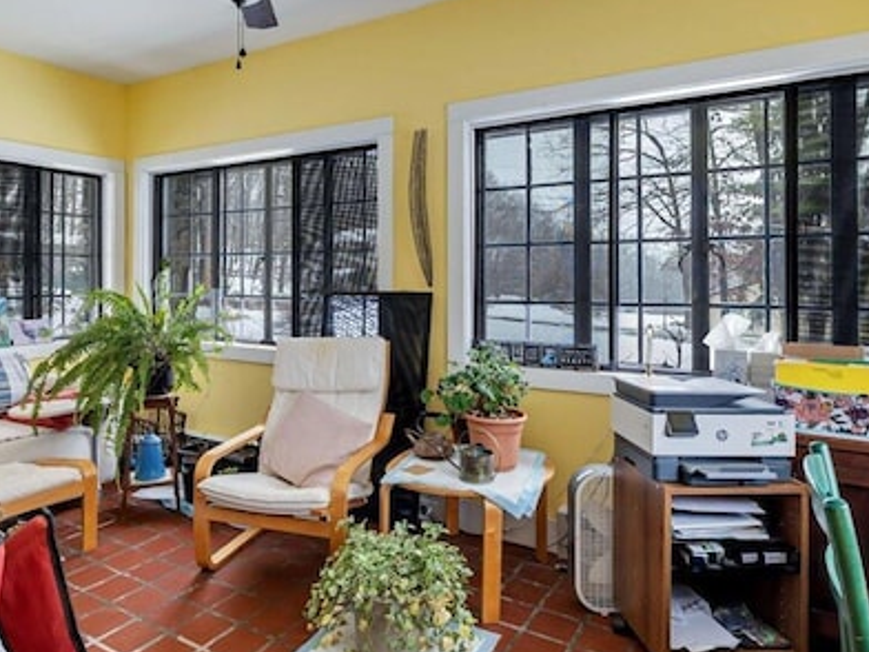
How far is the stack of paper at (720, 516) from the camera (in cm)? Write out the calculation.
Edges: (670, 517), (767, 519)
Actual span ≈ 32.0 cm
Span in the image = √((767 − 670)² + (519 − 517)²) = 97 px
Focal length ≈ 610 px
Distance from the camera = focal length × actual span ÷ span in the image = 610 × 32.0 ÷ 97 = 201.2 cm
